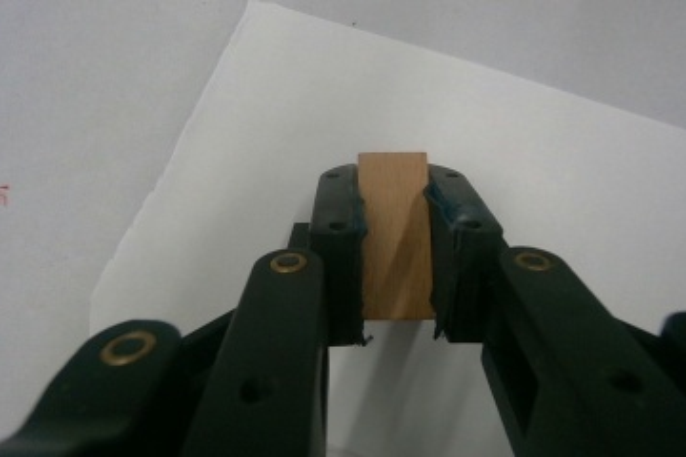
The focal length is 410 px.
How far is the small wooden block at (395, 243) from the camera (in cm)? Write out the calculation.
Physical size ≈ 3.8 cm
Edges: (393, 152), (398, 318)
Apparent size = sqrt((398 - 393)^2 + (318 - 152)^2) = 166 px
Distance from the camera = focal length * physical size / apparent size = 410 * 3.8 / 166 = 9.4 cm
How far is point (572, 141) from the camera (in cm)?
11.0
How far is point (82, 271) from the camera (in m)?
0.108
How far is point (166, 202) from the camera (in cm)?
11.0
